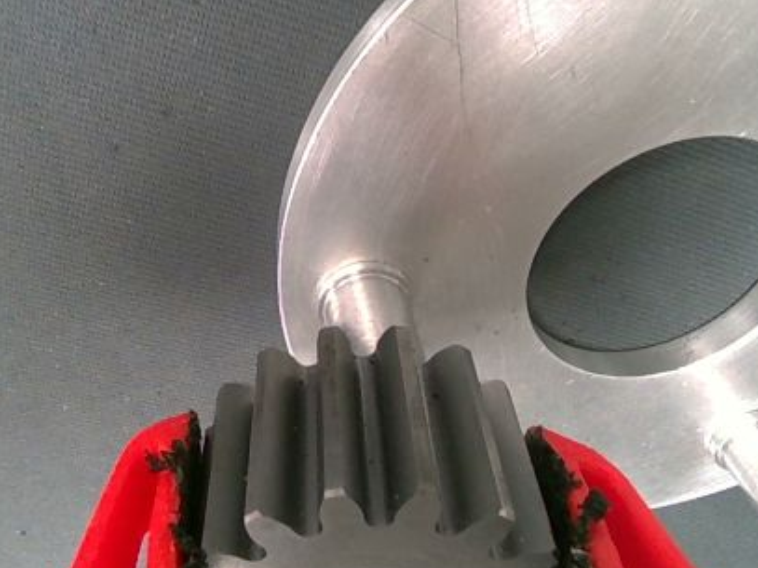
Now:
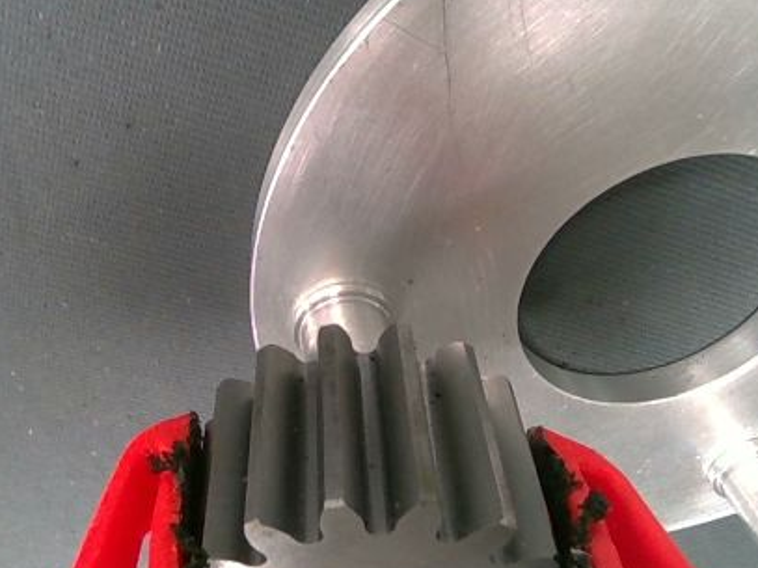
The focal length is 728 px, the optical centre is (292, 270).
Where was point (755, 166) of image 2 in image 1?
[745, 148]
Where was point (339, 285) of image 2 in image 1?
[360, 264]
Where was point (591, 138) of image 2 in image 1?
[592, 122]
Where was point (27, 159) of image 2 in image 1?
[70, 145]
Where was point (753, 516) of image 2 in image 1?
[751, 484]
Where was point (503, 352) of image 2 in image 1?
[513, 328]
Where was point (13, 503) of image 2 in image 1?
[46, 479]
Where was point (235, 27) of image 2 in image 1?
[265, 21]
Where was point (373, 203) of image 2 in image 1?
[391, 184]
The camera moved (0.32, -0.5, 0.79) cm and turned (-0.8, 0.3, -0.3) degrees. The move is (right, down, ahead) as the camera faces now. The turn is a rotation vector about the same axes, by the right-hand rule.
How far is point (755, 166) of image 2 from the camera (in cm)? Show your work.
In image 1: (745, 148)
Lens distortion: small
With the camera's turn undone = (745, 148) rotated by (0.8, -0.3, 0.3) degrees = (741, 140)
Disparity in y = 140 - 166 = -26 px
Pixels from centre = 140 - 270 = -130 px
Depth = (focal length × move down - pixels from centre × move ahead) / disparity = (728 × (-0.5) - (-130) × 0.79) / (-26) = (-364 - (-102.7)) / (-26) = -261.3 / (-26) = 10.1 cm
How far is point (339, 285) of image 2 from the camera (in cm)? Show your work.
In image 1: (360, 264)
Lens distortion: small
With the camera's turn undone = (360, 264) rotated by (0.8, -0.3, 0.3) degrees = (356, 254)
Disparity in y = 254 - 285 = -31 px
Pixels from centre = 254 - 270 = -16 px
Depth = (focal length × move down - pixels from centre × move ahead) / disparity = (728 × (-0.5) - (-16) × 0.79) / (-31) = (-364 - (-12.64)) / (-31) = -351.36 / (-31) = 11.3 cm
